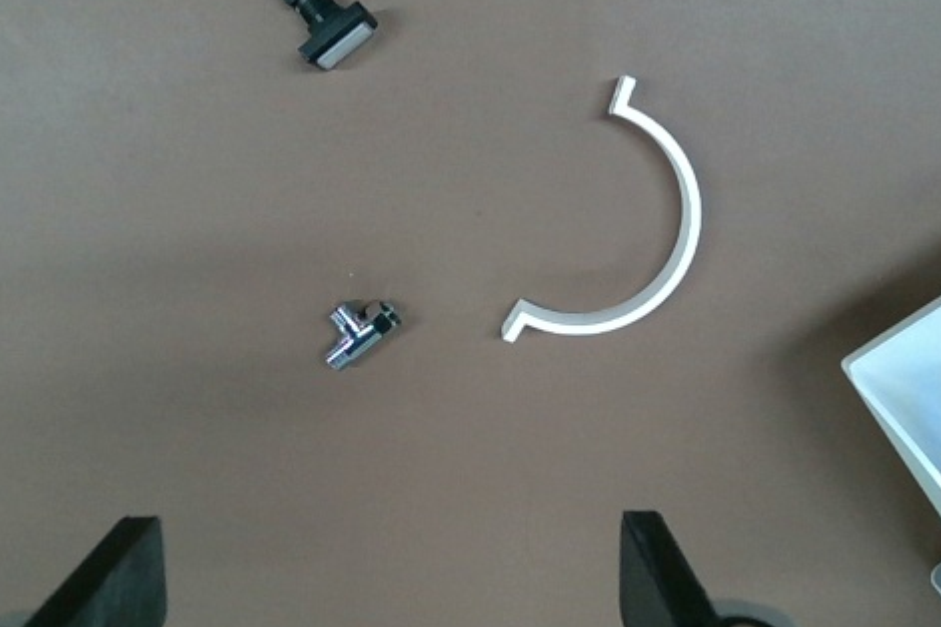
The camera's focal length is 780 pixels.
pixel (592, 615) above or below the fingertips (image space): Below.
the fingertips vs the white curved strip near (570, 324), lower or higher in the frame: Lower.
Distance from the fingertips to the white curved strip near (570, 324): 15 inches.
